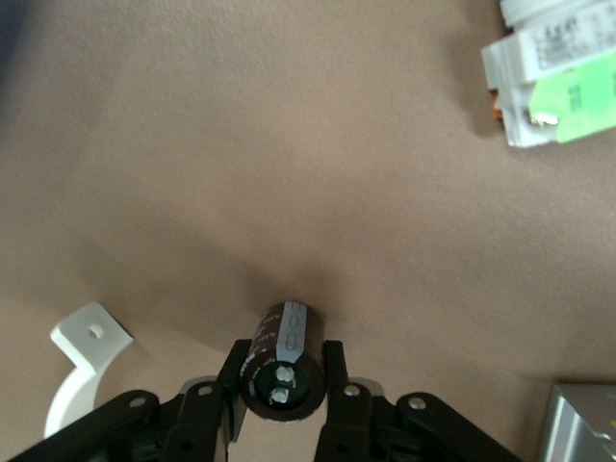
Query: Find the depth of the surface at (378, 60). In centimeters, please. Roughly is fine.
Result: 13 centimeters.
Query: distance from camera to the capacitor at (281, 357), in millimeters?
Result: 126 millimeters.
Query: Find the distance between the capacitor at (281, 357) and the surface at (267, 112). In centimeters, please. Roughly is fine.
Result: 9 centimeters.
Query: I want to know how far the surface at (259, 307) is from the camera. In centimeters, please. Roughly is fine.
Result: 17 centimeters.
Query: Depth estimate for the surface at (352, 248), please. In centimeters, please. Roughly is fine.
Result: 15 centimeters.
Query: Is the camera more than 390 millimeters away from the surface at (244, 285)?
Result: No.
